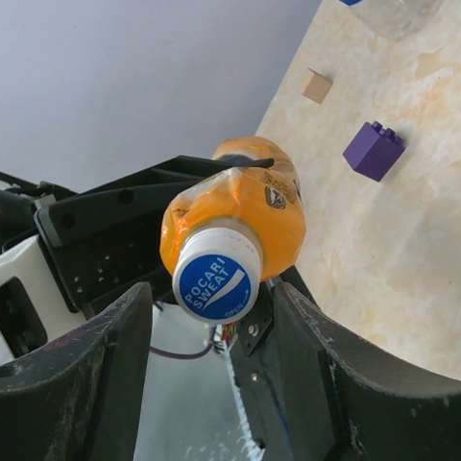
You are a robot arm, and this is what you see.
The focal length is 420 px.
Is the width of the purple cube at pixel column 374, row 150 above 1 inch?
yes
